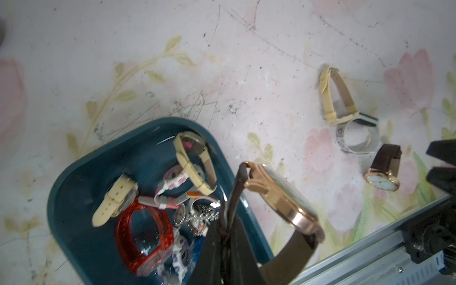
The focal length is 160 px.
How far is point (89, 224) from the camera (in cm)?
16.6
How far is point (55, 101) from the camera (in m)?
0.191
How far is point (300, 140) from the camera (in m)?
0.248
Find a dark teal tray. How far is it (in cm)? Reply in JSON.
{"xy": [140, 154], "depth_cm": 20.5}
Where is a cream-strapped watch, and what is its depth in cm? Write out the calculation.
Pixel: (330, 72)
Endpoints: (321, 73), (345, 121)
Size in the image = √((345 - 321)² + (121 - 73)²) = 54 px
Actual size ≈ 7.5 cm
Depth = focal length × actual size / size in the image = 160 × 7.5 / 54 = 22.2 cm
